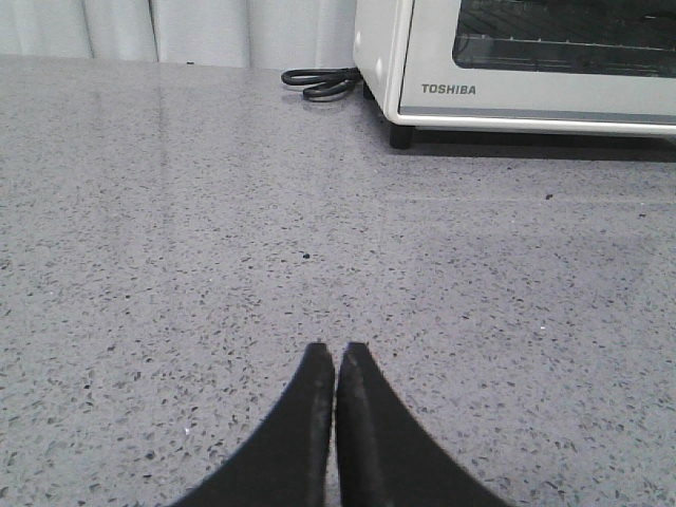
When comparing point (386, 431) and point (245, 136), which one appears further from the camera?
point (245, 136)

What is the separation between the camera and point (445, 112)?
0.38 metres

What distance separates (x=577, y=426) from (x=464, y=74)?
257mm

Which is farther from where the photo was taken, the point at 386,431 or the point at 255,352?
the point at 255,352

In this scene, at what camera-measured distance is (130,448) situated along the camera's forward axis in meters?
0.17

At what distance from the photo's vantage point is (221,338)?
0.21 metres

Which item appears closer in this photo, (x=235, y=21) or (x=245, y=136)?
(x=245, y=136)

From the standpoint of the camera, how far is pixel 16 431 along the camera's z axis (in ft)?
0.55

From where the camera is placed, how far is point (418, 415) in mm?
185

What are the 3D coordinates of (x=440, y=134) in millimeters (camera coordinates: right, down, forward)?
(84, -80, 426)

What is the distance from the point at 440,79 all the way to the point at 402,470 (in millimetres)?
339

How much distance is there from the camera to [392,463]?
6.9 centimetres

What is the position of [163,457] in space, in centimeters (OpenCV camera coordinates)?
(-5.5, 7.1, 16.5)

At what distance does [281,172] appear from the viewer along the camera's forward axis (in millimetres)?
361

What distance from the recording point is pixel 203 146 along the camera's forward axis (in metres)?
0.39

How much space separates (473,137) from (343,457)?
0.38 m

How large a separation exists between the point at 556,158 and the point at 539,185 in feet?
0.20
